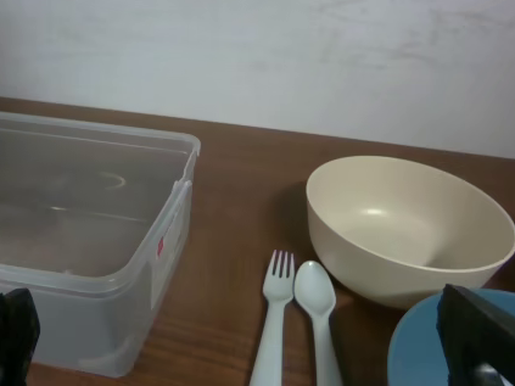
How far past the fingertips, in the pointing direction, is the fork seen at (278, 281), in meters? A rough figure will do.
0.19m
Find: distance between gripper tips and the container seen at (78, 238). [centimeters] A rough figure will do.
32cm
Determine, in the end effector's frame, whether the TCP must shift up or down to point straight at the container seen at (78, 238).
down
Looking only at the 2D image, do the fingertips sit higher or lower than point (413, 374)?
higher
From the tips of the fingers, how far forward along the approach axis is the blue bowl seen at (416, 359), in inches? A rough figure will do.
3in
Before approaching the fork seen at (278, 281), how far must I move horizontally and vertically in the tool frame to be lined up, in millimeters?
right 41mm; down 154mm
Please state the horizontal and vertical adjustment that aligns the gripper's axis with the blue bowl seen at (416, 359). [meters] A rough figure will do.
right 0.11m; down 0.13m
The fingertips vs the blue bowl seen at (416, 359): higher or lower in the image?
higher
